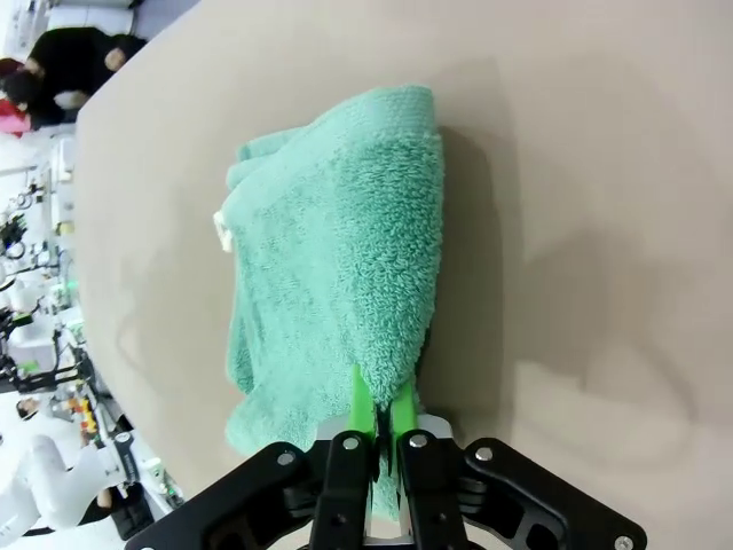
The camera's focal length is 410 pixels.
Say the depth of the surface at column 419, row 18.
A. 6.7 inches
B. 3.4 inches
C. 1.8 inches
A.
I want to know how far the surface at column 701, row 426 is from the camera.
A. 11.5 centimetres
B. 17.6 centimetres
A.
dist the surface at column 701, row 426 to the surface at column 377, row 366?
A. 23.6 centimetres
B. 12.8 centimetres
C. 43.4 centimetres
B.
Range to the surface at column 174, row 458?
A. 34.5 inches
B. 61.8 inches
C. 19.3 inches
C.
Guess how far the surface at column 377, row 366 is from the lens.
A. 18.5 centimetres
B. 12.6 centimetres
B.
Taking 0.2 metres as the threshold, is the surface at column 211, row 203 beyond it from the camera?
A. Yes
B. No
A.
